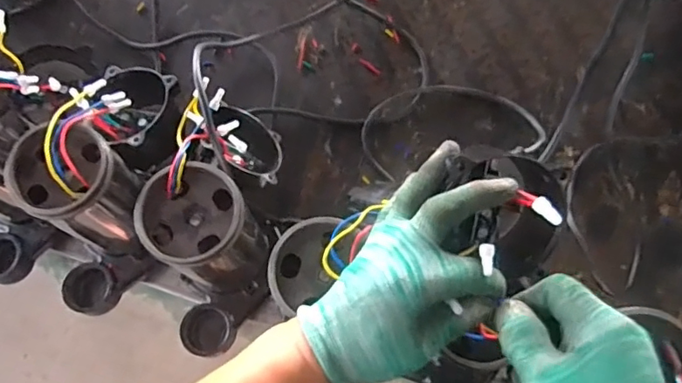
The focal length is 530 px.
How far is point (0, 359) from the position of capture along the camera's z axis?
1356 millimetres

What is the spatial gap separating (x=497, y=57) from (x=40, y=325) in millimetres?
1297

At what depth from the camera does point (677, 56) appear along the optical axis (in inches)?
28.12

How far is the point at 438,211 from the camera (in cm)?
35.5

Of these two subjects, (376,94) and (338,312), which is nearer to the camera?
(338,312)

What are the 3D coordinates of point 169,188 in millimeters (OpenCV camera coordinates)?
(-152, -2, 472)

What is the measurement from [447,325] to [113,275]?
15.36 inches

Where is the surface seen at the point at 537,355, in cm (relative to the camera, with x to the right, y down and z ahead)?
(11.5, 9.7, 31.5)

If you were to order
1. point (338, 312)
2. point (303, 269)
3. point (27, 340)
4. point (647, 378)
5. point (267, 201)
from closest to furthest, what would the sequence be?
point (647, 378), point (338, 312), point (303, 269), point (267, 201), point (27, 340)

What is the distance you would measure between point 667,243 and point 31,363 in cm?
143.0

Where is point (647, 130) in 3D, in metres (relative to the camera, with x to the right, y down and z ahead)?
(0.370, -0.074, 0.654)

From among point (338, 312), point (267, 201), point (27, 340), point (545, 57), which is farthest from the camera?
point (27, 340)

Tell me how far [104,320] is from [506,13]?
120.4cm

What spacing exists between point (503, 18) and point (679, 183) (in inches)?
11.84

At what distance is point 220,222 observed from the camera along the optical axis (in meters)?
0.47

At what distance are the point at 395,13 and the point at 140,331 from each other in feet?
3.56

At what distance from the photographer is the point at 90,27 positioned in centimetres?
70.9

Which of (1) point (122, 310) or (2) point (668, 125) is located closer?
(2) point (668, 125)

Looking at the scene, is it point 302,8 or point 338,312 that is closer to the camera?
point 338,312

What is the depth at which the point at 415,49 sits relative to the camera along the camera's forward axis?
70.5cm

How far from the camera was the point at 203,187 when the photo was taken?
48.2cm

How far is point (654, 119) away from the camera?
0.66 meters

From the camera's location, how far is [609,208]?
64.3 cm
